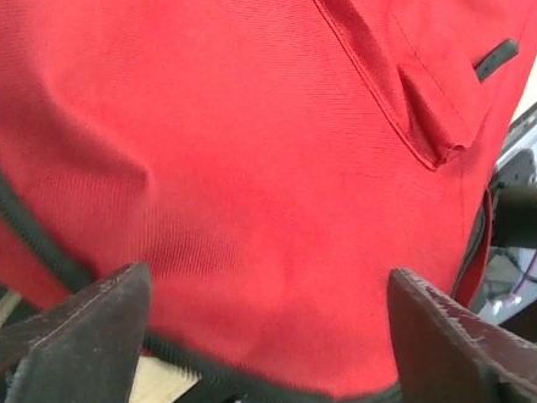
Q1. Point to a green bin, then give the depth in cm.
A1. There isn't a green bin in this view.

Q2. how far the bag at [197, 113] from gripper fingers
Report lengths in cm.
A2. 8 centimeters away.

